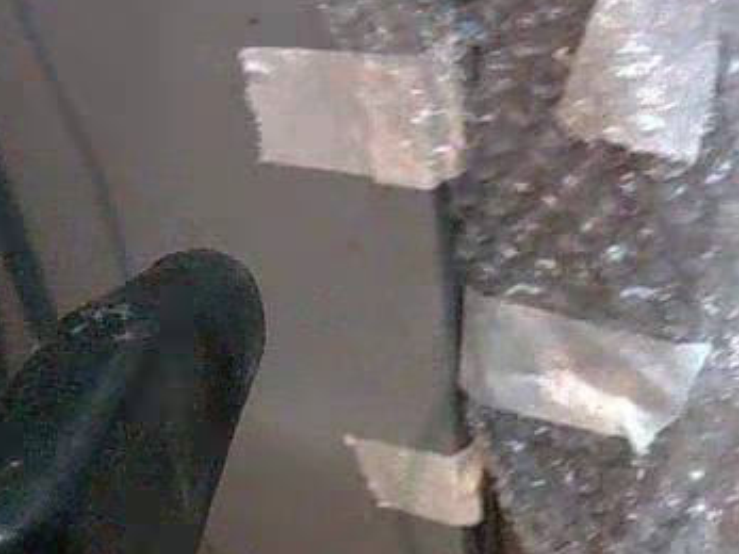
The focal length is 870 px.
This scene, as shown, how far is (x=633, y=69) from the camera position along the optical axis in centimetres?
16.6

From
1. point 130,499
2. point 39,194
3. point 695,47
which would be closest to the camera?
point 130,499

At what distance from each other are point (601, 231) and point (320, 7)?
0.288ft

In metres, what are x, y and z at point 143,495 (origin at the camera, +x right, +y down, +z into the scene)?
(-0.018, 0.017, 0.071)

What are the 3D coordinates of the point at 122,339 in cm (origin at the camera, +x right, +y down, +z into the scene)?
(-2.0, 0.5, 7.4)

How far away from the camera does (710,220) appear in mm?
188

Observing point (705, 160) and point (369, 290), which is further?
point (369, 290)

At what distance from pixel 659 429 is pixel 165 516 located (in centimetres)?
16.7

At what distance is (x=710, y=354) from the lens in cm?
20.4

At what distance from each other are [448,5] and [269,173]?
0.088m

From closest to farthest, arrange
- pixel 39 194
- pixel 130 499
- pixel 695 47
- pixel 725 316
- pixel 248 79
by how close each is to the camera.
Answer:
pixel 130 499 → pixel 695 47 → pixel 725 316 → pixel 248 79 → pixel 39 194

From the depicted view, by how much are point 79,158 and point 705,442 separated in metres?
0.227

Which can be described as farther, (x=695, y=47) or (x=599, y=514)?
(x=599, y=514)

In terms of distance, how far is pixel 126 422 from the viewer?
0.068 m

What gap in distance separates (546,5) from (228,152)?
120 millimetres

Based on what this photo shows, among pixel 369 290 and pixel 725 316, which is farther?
pixel 369 290

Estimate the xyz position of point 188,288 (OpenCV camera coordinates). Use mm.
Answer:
(-17, 1, 87)

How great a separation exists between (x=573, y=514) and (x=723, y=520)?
0.050m

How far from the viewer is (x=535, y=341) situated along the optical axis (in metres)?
0.230

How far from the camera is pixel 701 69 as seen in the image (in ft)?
0.546

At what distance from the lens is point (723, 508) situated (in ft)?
0.824

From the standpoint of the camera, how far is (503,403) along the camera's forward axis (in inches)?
9.82

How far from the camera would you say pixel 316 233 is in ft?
0.867
